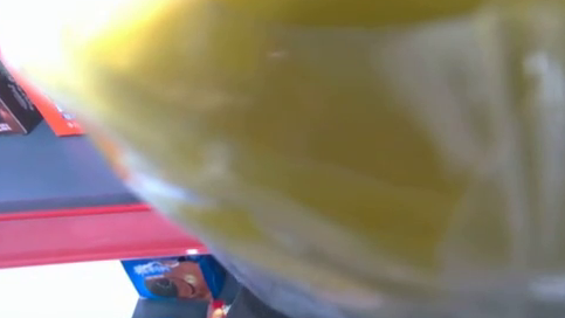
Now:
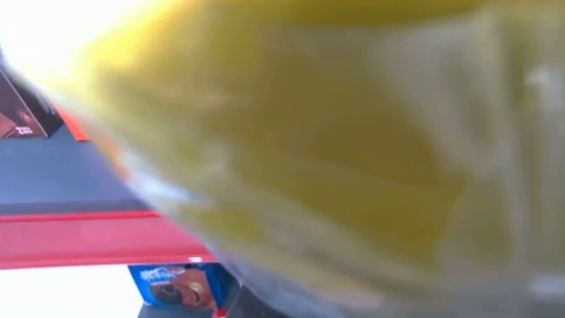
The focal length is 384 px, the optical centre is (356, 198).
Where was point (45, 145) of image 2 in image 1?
[25, 142]
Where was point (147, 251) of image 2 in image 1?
[141, 246]
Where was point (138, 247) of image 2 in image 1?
[131, 241]
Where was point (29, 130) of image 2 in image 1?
[8, 127]
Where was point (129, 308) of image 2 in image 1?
[124, 301]
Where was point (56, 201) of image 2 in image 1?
[40, 199]
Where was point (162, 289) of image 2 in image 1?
[156, 283]
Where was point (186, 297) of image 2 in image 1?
[181, 290]
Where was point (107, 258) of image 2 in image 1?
[100, 254]
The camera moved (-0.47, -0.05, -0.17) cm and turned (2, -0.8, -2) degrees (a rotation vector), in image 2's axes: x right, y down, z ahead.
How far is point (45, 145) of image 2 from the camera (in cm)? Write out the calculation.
Match in image 1: (25, 142)
Lens distortion: small
Without the rotation = (25, 142) rotated by (-2, 0.8, 2) degrees = (38, 145)
Disparity in x = 38 - 45 = -7 px, too small to triangulate
Depth ≈ 31.3 cm
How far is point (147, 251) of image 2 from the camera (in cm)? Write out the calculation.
Match in image 1: (141, 246)
Lens distortion: small
Without the rotation = (141, 246) rotated by (-2, 0.8, 2) degrees = (145, 252)
Disparity in x = 145 - 147 = -2 px, too small to triangulate
Depth ≈ 29.2 cm
